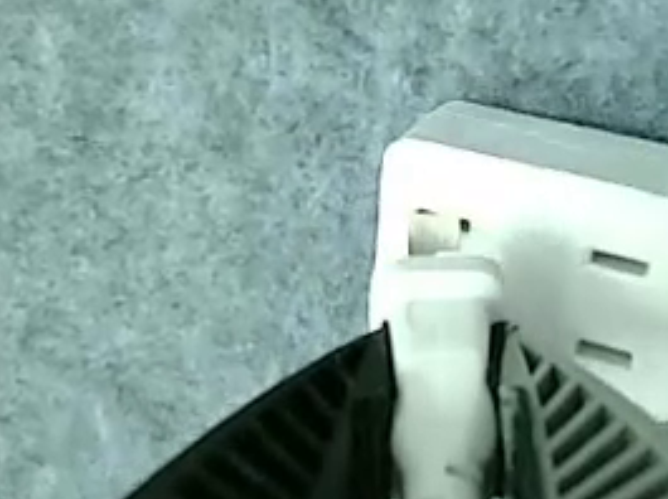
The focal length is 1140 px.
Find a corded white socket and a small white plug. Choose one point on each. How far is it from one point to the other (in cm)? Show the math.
Corded white socket: at (646, 253), depth ≈ 14.0 cm
Small white plug: at (432, 298), depth ≈ 13.1 cm
Offset across the image ≈ 2.7 cm
Depth offset = 14.0 - 13.1 = 0.9 cm
Straight-line distance = sqrt(offset across the image^2 + depth offset^2) = sqrt(2.7^2 + 0.9^2) = 2.8 cm
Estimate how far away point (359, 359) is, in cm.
12.6
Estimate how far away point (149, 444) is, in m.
0.189
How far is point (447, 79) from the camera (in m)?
0.160
